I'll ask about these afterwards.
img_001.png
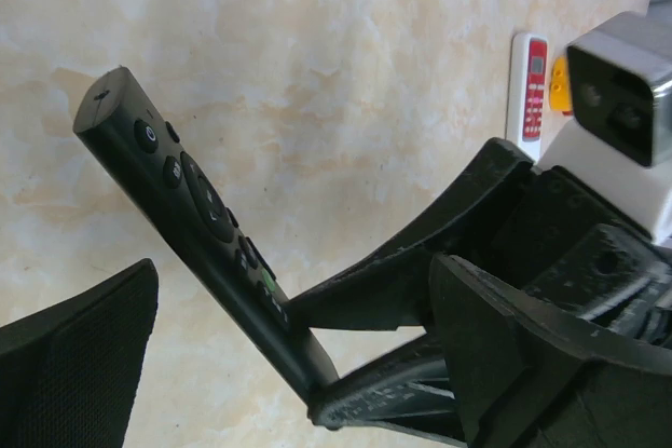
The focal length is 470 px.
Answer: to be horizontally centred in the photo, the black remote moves right.
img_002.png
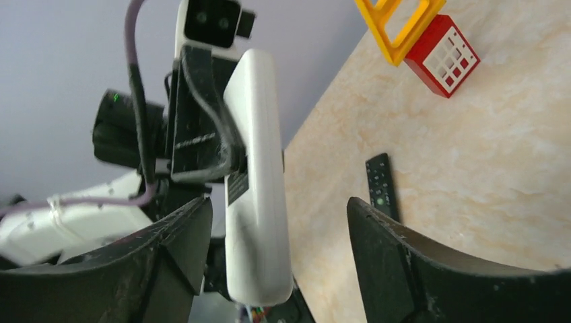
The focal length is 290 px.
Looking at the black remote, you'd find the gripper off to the left in this shot.
